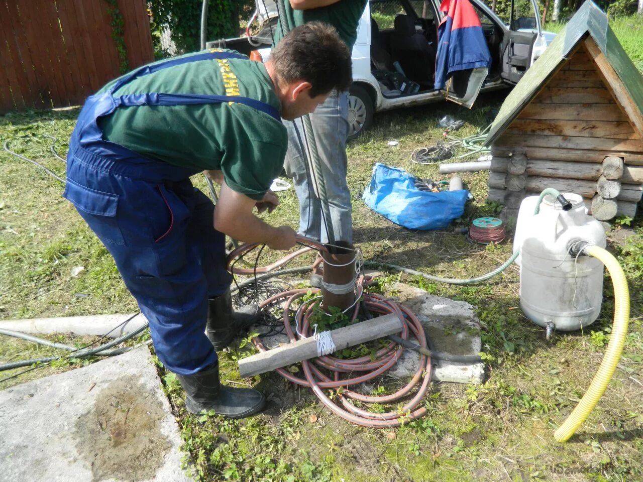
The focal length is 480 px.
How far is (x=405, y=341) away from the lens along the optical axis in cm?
261

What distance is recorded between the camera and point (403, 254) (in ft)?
12.3

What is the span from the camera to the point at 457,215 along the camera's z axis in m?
4.04

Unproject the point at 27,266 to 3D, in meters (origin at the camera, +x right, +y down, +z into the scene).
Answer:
(-2.28, 0.20, 3.71)

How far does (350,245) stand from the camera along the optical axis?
8.68ft

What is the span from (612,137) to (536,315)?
1.75 metres

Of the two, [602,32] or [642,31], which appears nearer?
[602,32]

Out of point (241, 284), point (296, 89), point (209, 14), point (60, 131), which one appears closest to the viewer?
point (296, 89)

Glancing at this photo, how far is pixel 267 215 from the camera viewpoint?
14.6ft

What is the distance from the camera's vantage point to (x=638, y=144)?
3568 mm

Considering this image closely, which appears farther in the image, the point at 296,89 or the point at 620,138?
the point at 620,138

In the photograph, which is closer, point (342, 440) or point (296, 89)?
point (296, 89)

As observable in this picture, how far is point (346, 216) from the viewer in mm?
3271

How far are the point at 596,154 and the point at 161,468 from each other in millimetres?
3678

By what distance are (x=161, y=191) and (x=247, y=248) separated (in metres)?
0.69

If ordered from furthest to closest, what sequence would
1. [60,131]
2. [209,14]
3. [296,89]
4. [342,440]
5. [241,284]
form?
[209,14] → [60,131] → [241,284] → [342,440] → [296,89]

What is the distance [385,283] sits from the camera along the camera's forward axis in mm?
3287

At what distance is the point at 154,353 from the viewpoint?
9.03 ft

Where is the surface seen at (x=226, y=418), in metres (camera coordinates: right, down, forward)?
(-0.46, 0.87, 2.34)

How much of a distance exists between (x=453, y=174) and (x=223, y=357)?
3.35 m

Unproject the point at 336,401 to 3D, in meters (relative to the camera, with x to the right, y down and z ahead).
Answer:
(0.08, 0.82, 2.44)

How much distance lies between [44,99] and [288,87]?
8.72 meters

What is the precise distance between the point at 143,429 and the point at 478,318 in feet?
6.50
